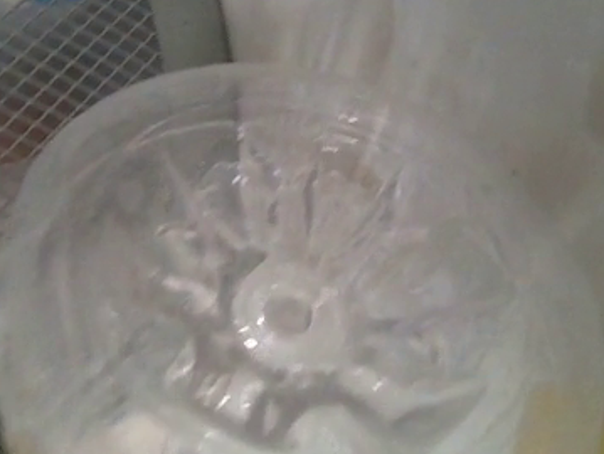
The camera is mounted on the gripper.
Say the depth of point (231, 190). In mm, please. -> 106 millimeters
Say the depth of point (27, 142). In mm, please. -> 109 millimeters
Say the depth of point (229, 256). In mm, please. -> 105 millimeters
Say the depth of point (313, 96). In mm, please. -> 106 millimeters
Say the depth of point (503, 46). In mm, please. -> 96 millimeters
